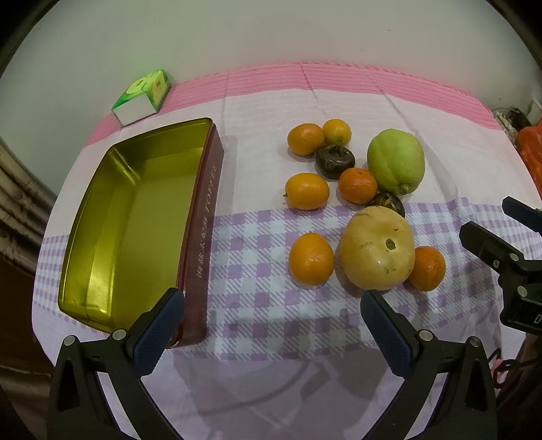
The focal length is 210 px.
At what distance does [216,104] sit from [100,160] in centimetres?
25.9

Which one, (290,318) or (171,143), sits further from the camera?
(171,143)

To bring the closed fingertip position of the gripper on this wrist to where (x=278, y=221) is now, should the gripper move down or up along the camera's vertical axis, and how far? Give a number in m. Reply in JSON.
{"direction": "up", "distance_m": 0.042}

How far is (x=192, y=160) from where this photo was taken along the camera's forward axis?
0.244m

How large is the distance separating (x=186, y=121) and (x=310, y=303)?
23.9 cm

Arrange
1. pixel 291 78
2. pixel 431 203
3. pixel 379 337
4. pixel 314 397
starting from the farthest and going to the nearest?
pixel 291 78 → pixel 431 203 → pixel 314 397 → pixel 379 337

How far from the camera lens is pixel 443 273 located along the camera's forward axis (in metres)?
0.131

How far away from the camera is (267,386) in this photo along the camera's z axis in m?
0.133

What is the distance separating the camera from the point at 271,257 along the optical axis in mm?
182

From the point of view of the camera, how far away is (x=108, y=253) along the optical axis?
0.652 feet

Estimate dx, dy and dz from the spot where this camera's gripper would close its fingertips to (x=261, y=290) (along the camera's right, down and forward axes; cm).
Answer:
(-0.8, 1.7, 4.0)

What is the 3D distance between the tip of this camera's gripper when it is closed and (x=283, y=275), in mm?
45

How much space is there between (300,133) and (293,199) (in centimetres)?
7.9

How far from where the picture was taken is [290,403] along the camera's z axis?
125 millimetres

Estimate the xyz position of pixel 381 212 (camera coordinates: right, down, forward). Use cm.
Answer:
(8.2, -1.2, 13.9)

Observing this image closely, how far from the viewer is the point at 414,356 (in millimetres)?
52

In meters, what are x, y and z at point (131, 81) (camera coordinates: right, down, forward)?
(-0.355, -0.373, 0.334)

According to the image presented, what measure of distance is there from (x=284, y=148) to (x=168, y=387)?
290 mm

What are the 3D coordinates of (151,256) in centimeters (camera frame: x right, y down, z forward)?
(-12.7, 2.9, 19.3)

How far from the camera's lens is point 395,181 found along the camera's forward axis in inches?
6.62

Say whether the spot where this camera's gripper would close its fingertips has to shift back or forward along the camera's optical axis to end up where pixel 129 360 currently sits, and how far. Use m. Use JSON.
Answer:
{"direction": "back", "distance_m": 0.079}

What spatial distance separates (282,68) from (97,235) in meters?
0.462

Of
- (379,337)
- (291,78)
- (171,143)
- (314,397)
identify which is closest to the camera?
(379,337)

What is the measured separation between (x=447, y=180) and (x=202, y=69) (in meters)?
0.523

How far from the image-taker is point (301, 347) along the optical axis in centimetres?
14.6
